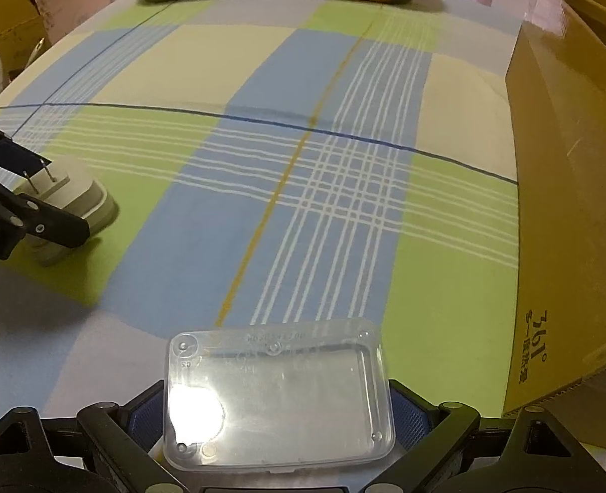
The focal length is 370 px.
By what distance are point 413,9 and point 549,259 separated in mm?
418

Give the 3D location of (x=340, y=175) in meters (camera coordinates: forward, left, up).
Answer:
(0.232, -0.023, 0.044)

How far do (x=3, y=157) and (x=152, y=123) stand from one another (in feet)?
0.390

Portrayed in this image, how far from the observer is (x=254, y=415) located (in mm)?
119

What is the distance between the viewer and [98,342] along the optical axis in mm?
166

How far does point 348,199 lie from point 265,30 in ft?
0.845

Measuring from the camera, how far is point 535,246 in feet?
0.579

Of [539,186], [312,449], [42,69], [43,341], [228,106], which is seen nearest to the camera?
[312,449]

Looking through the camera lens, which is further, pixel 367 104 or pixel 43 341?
pixel 367 104

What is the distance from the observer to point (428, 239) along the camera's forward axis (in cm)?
20.5

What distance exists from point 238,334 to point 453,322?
10.8 cm

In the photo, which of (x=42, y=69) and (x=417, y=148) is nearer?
(x=417, y=148)

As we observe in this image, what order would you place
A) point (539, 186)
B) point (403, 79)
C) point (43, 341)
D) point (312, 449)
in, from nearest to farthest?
point (312, 449) < point (43, 341) < point (539, 186) < point (403, 79)

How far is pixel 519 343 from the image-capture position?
0.158 meters

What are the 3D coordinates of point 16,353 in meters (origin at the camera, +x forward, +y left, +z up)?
(0.159, 0.160, -0.055)

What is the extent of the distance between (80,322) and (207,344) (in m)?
0.092

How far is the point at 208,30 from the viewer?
368 millimetres

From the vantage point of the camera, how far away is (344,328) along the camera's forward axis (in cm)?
13.2

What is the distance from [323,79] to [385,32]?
0.138 meters

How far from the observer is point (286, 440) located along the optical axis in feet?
0.376

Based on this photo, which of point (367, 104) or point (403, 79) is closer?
point (367, 104)

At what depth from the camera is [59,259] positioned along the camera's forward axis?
19.4 centimetres

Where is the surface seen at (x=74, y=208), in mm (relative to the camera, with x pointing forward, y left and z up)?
(188, 130, 26)
